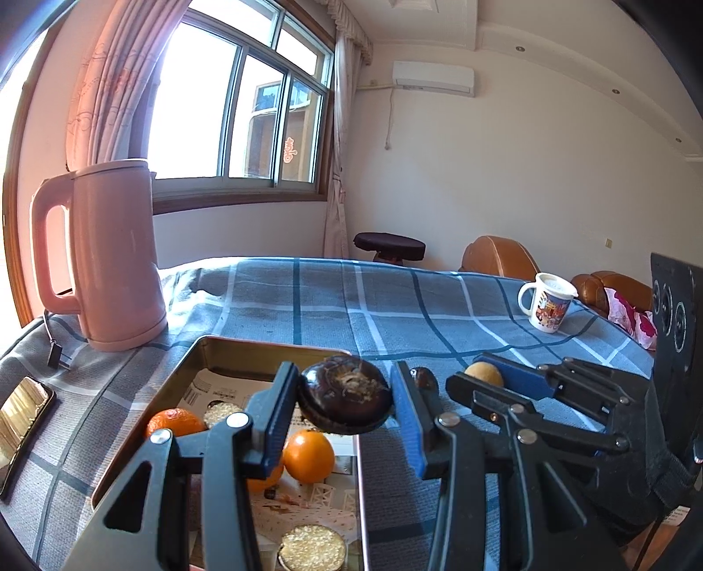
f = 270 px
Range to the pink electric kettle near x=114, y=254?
About 22.7 centimetres.
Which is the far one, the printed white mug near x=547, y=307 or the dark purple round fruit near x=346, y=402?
The printed white mug sits farther back.
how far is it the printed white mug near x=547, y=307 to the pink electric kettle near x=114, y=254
Around 69.6 centimetres.
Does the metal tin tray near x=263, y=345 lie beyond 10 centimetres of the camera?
yes
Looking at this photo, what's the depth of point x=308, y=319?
Approximately 37.8 centimetres.
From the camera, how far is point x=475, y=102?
It's roughly 181.9 centimetres from the lens.
